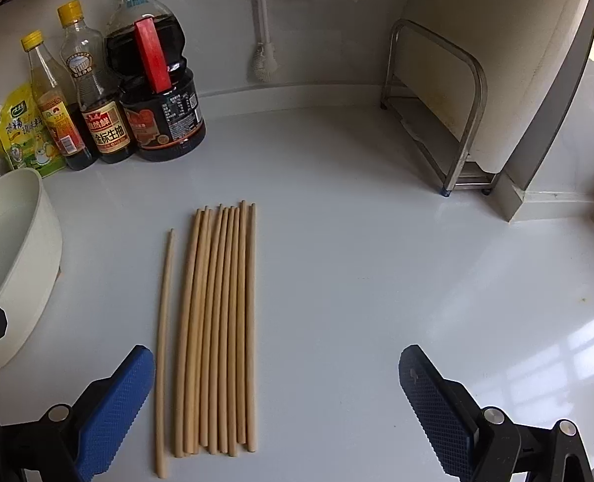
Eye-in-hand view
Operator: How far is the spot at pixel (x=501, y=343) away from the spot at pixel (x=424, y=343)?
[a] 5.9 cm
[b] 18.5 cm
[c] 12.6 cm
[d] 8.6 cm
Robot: d
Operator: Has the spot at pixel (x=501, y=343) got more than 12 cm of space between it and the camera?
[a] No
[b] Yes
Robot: b
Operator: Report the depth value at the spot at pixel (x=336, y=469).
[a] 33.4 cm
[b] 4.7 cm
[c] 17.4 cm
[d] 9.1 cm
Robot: c
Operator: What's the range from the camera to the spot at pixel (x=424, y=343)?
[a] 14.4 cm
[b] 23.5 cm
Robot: b
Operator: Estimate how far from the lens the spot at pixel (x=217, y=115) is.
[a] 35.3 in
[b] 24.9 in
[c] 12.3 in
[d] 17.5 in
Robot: d
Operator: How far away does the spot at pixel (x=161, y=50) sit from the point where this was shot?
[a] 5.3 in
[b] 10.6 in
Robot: b
